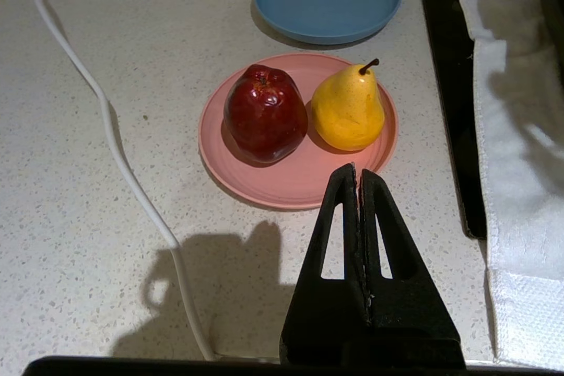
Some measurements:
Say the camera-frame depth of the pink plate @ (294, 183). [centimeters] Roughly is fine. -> 32
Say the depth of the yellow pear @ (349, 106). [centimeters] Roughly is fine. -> 28
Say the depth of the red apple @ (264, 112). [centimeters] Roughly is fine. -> 27
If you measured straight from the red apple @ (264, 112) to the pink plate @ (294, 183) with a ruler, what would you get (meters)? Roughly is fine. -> 0.08
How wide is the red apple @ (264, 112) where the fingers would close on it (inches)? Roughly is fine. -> 3
